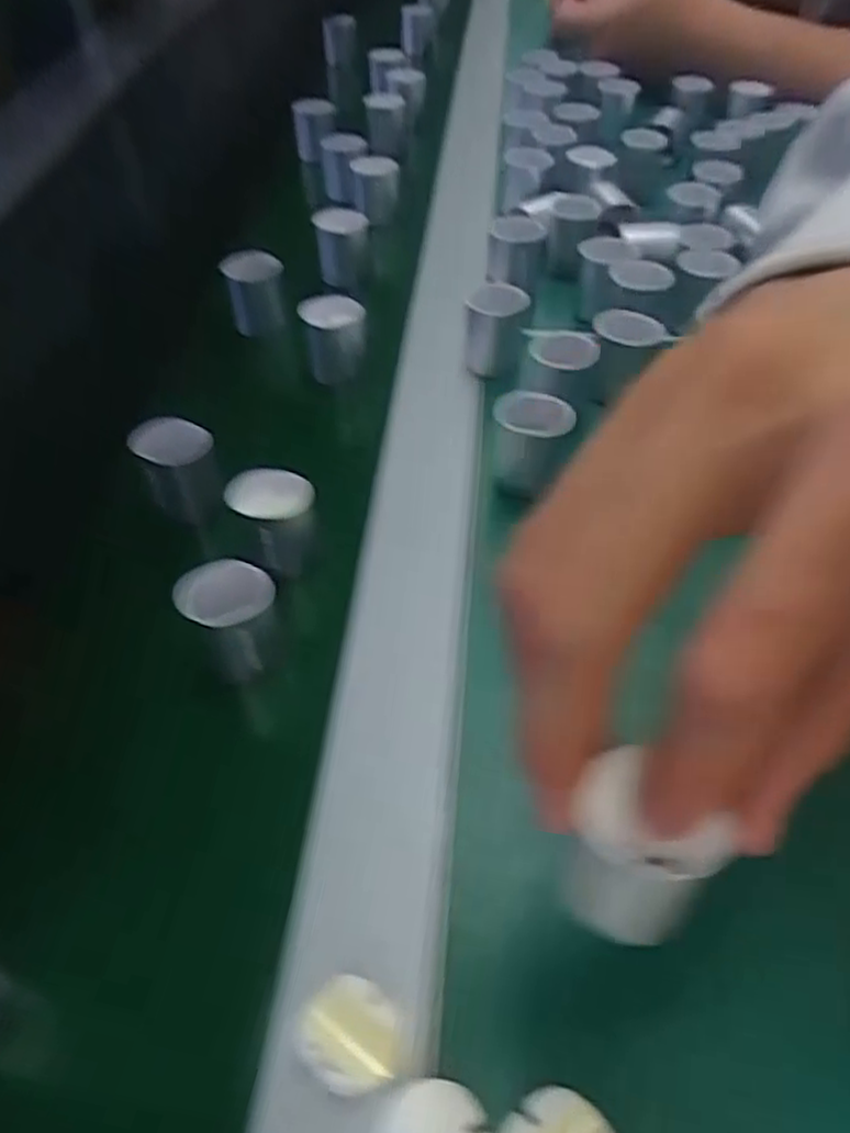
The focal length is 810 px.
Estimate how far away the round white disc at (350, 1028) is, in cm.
21.1
